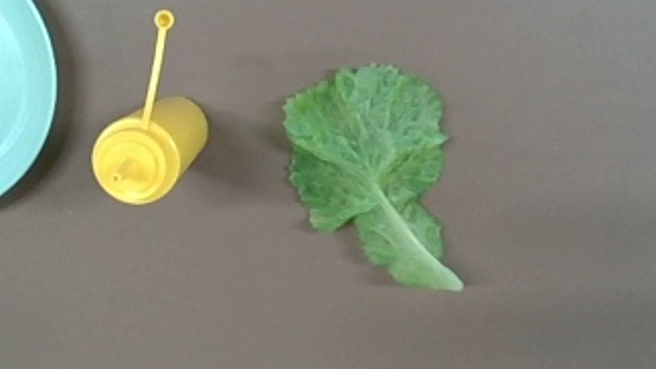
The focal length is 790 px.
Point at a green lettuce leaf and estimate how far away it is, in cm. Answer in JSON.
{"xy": [363, 130], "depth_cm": 54.2}
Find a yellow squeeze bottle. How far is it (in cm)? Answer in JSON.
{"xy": [148, 149], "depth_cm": 41.1}
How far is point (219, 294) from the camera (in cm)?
58.3
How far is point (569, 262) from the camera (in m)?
0.575
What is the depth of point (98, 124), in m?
0.561
